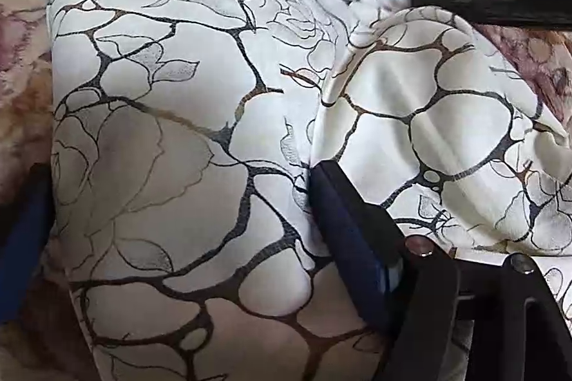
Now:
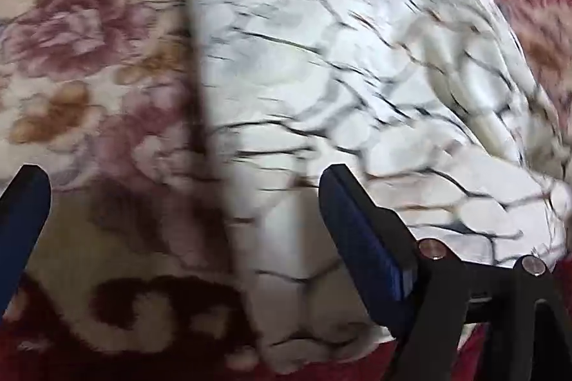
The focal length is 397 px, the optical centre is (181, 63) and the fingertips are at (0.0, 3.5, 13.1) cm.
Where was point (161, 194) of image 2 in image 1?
[41, 300]
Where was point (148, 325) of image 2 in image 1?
out of view
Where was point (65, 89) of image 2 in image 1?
out of view
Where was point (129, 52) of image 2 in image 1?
out of view
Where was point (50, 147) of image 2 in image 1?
out of view
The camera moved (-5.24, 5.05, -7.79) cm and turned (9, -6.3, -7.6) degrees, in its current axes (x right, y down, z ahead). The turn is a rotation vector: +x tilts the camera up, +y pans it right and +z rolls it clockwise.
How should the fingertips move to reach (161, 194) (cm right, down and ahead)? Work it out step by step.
In image 1: (41, 300)
Lens distortion: too large to triangulate
Estimated depth ≈ 22.1 cm
Right of the camera ≈ -1.2 cm
Down from the camera ≈ 7.6 cm
Offset = (right, down, depth) − fingertips = (-1.2, 7.6, 22.1) − (0.0, 3.5, 13.1) = (-1.2, 4.1, 9.0) cm
Would closing now pinch that exact spot? no
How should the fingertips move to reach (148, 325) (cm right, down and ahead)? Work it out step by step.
In image 1: out of view, so can't triangulate
Estimated depth ≈ 16.9 cm
Right of the camera ≈ -1.7 cm
Down from the camera ≈ 13.3 cm
Offset = (right, down, depth) − fingertips = (-1.7, 13.3, 16.9) − (0.0, 3.5, 13.1) = (-1.7, 9.8, 3.8) cm
Would closing now pinch that exact spot? no
